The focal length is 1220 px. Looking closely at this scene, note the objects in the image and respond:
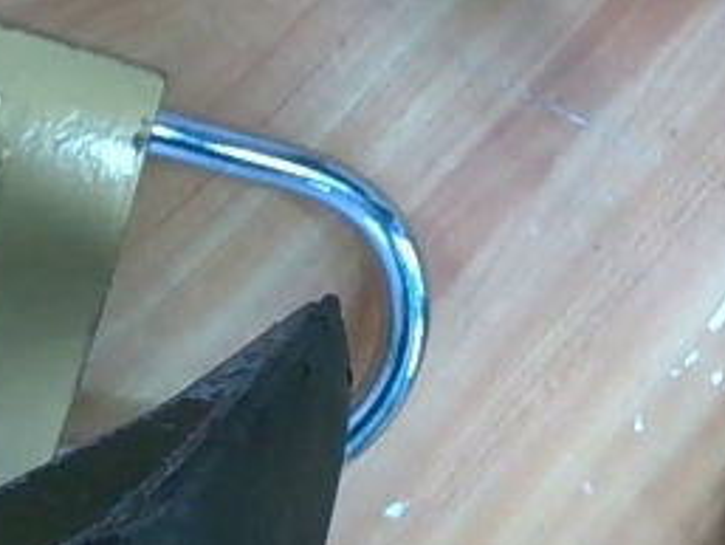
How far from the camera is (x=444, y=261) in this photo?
0.203m

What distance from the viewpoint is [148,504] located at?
0.092 metres

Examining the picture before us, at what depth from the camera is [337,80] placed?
0.189 meters

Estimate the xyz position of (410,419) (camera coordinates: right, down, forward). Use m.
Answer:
(0.009, 0.024, 0.209)

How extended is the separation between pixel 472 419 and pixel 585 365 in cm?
2.3

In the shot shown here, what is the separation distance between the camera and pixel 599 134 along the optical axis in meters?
0.206

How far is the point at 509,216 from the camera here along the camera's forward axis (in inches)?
8.05

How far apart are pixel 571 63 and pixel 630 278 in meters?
0.041

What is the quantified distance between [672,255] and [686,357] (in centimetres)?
2.1

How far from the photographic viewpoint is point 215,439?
10.5cm

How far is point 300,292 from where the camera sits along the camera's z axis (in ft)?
0.647

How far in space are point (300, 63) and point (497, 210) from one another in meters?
0.042

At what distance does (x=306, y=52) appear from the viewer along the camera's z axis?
0.613 feet

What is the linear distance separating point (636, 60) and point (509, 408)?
0.064 m

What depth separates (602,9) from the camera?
0.655 ft

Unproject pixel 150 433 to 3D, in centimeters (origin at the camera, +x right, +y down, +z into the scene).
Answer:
(-1.7, 1.3, 10.7)

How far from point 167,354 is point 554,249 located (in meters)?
0.065

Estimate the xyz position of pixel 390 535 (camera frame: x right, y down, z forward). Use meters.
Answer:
(0.006, 0.044, 0.214)
